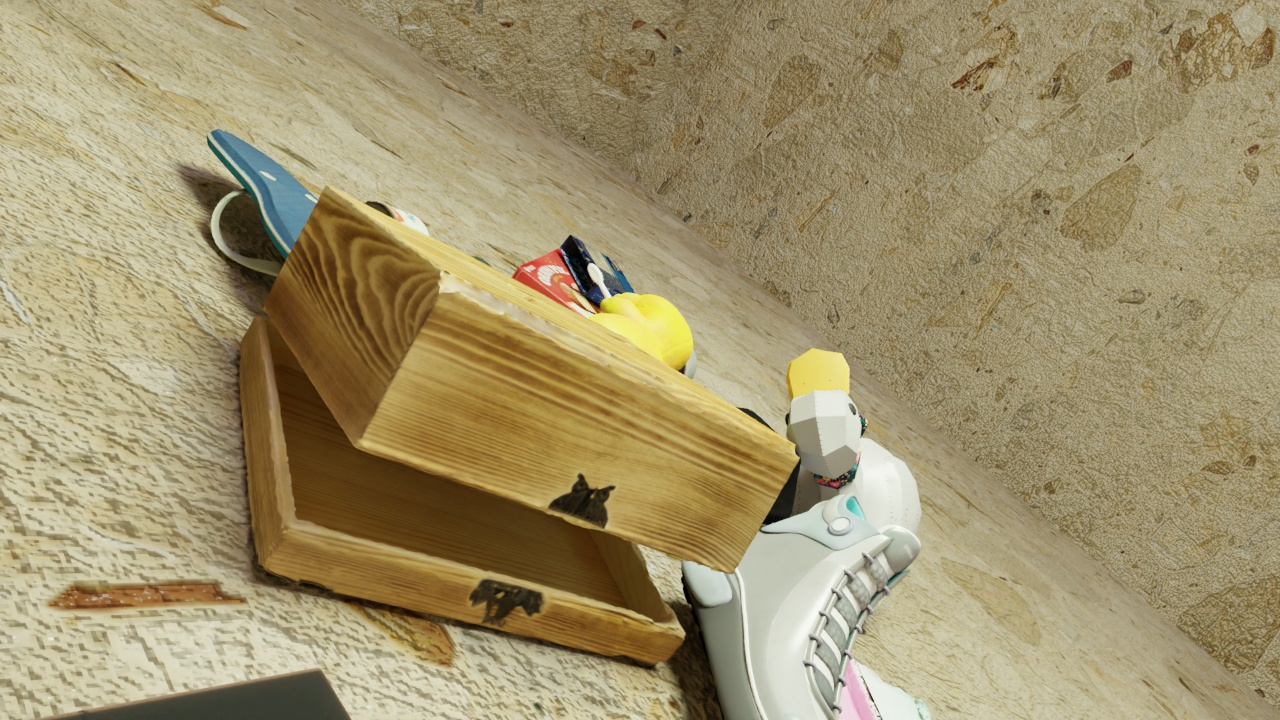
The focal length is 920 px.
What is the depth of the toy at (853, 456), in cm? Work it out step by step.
Endpoints: (792, 360), (917, 531)
Actual span: about 21.1 cm
Span in pixels = sqrt((917 - 792)^2 + (531 - 360)^2) = 212 px
Depth = focal length * actual span / span in pixels = 920 * 21.1 / 212 = 91.6 cm
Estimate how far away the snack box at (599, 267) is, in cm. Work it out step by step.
Endpoints: (570, 235), (610, 296)
Actual span: about 9.1 cm
Span in pixels = sqrt((610 - 570)^2 + (296 - 235)^2) = 73 px
Depth = focal length * actual span / span in pixels = 920 * 9.1 / 73 = 114.7 cm
